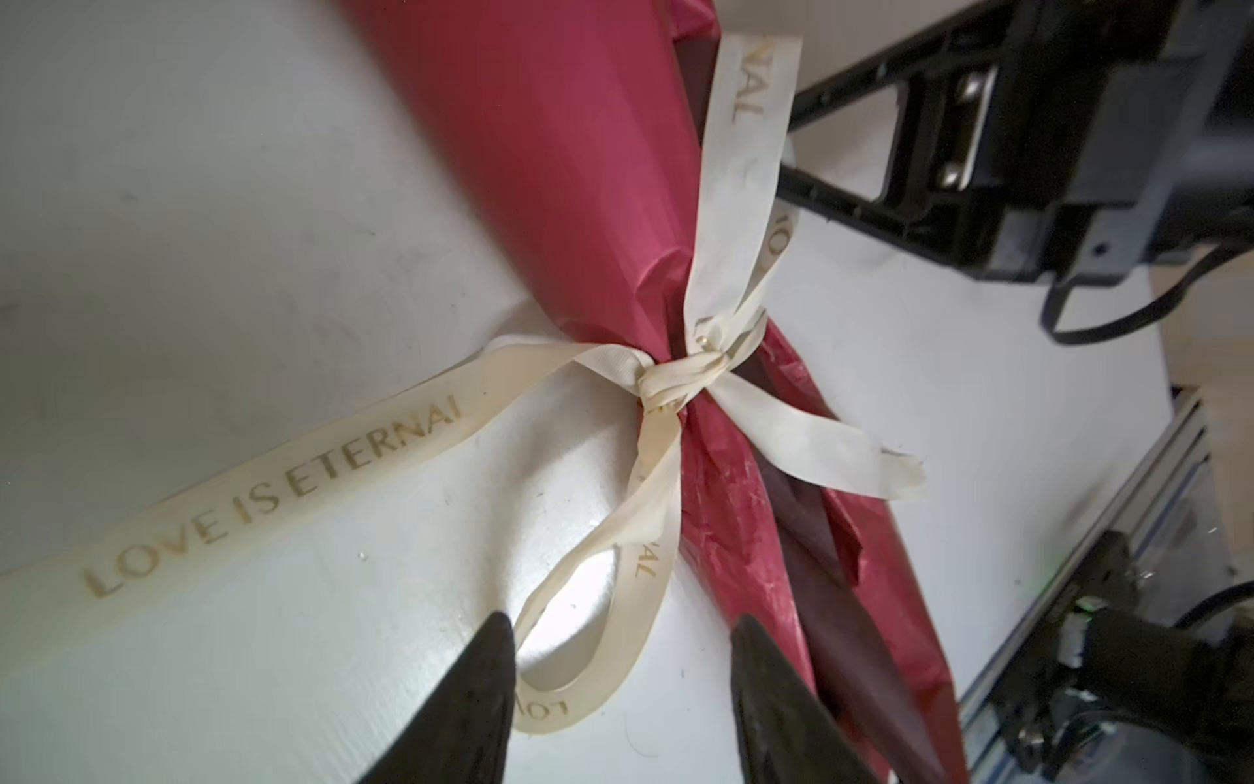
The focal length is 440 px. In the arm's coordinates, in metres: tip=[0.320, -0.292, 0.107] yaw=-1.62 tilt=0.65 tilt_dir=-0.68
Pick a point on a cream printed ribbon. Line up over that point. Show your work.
Cream printed ribbon: pixel (245, 510)
Going straight down, the gripper lands at: (527, 535)
Gap right in the picture ≈ -0.091 m
Gap up in the picture ≈ 0.017 m
Picture right, in the arm's axes = (cos(yaw), sin(yaw)) = (cos(-1.62), sin(-1.62)) = (-0.049, -0.999)
Picture up, in the arm's axes = (-sin(yaw), cos(yaw)) = (0.999, -0.049)
Move = gap right × picture right + gap up × picture up = -0.091 × (-0.049, -0.999) + 0.017 × (0.999, -0.049) = (0.021, 0.090) m
New position = tip + move = (0.320, -0.292) + (0.021, 0.090) = (0.341, -0.202) m
Distance to move = √(0.021² + 0.090²) = 0.092 m
Already lined up (within 0.02 m)? 0.092 ≥ 0.02, so no
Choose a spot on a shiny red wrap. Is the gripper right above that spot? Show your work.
Shiny red wrap: pixel (550, 102)
Going straight down, the gripper lands at: (527, 535)
Gap right in the picture ≈ -0.007 m (measured parallel to the ground, though from here the point appears right of the landing spot)
Gap up in the picture ≈ 0.129 m
Picture right, in the arm's axes = (cos(yaw), sin(yaw)) = (cos(-1.62), sin(-1.62)) = (-0.049, -0.999)
Picture up, in the arm's axes = (-sin(yaw), cos(yaw)) = (0.999, -0.049)
Move = gap right × picture right + gap up × picture up = -0.007 × (-0.049, -0.999) + 0.129 × (0.999, -0.049) = (0.129, 0.001) m
New position = tip + move = (0.320, -0.292) + (0.129, 0.001) = (0.449, -0.291) m
Distance to move = √(0.129² + 0.001²) = 0.129 m
Lined up (within 0.02 m)? 0.129 ≥ 0.02, so no
